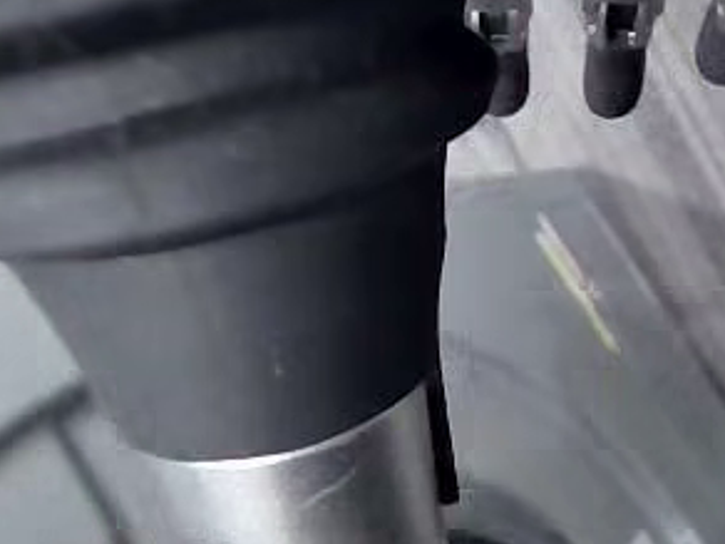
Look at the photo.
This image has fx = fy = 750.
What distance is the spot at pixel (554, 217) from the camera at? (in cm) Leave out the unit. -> 53.9
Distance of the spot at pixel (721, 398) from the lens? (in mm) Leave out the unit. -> 565
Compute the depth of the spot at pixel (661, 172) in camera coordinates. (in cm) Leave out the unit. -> 57.4
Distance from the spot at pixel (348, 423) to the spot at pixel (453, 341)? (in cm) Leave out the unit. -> 31.4
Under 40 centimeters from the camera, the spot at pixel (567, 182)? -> no
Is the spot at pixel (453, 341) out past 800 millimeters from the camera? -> no
